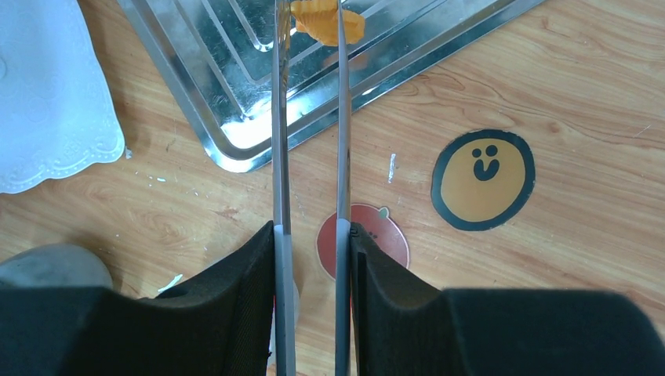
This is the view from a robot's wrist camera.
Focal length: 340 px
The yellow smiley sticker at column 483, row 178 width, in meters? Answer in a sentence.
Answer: The yellow smiley sticker at column 483, row 178 is roughly 0.084 m across.
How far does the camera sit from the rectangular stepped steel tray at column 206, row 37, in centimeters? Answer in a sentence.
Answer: Relative to the camera, the rectangular stepped steel tray at column 206, row 37 sits at a depth of 29.9 cm.
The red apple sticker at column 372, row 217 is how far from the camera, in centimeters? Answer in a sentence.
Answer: The range from the camera to the red apple sticker at column 372, row 217 is 30.6 cm.
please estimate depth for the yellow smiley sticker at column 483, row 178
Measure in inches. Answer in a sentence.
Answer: The distance from the camera to the yellow smiley sticker at column 483, row 178 is 11.3 in.
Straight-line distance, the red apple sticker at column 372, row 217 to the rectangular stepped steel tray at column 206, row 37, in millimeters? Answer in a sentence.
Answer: The real-world distance between the red apple sticker at column 372, row 217 and the rectangular stepped steel tray at column 206, row 37 is approximately 220 mm.
